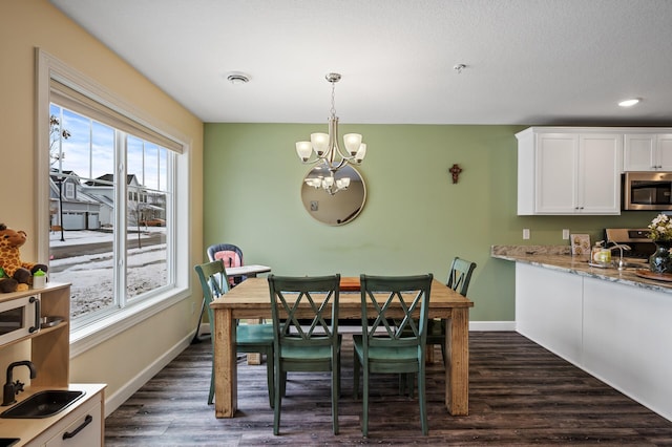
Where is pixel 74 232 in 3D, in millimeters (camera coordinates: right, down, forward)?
(-1707, 58, 2309)

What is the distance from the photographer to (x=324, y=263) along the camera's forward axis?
13.7ft

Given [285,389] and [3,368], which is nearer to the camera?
[3,368]

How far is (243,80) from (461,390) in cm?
282

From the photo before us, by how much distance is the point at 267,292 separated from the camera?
266 cm

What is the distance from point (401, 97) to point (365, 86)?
43 centimetres

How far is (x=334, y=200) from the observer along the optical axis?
4.15 m

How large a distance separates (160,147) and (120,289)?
1369 millimetres

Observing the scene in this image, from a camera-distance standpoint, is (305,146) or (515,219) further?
(515,219)

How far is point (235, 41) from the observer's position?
2268 mm

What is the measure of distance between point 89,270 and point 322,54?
2.20 metres

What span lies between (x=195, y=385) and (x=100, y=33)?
8.44ft

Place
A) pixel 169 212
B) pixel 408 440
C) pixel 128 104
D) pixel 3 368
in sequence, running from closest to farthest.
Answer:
pixel 3 368, pixel 408 440, pixel 128 104, pixel 169 212

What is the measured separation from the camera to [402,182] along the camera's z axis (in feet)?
13.7

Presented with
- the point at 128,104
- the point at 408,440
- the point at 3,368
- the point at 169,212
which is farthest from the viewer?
the point at 169,212

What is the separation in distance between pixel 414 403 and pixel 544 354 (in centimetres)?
179

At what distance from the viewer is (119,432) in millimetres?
2193

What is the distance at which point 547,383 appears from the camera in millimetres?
2875

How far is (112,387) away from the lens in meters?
2.46

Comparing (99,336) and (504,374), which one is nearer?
(99,336)

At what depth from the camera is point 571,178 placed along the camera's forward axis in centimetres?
388

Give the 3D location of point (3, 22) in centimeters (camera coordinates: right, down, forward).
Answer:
(-153, -93, 163)

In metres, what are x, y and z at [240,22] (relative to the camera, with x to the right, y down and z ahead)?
(-0.55, -1.17, 2.05)
